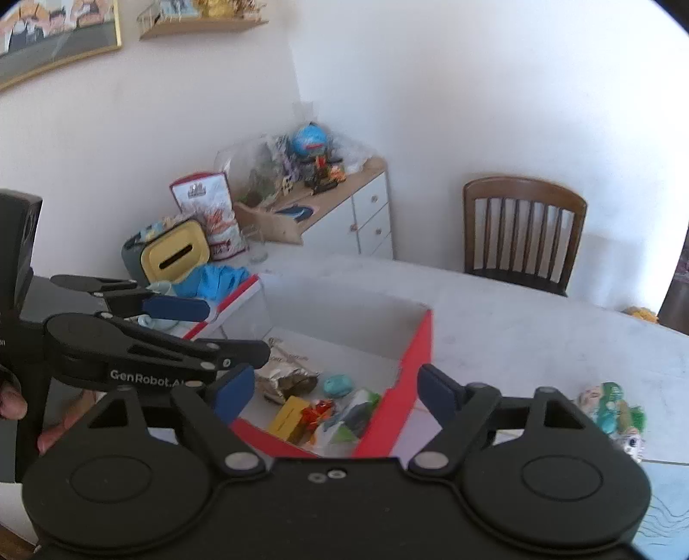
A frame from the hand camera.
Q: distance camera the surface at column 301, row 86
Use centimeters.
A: Roughly 113 cm.
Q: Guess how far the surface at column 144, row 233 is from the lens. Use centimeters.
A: Close to 64 cm.
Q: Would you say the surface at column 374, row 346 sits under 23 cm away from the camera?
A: No
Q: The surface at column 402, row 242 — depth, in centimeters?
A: 135 cm or so.
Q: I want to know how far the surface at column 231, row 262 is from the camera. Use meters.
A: Looks like 0.77 m.
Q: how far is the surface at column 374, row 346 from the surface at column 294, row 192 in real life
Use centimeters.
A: The distance is about 76 cm.
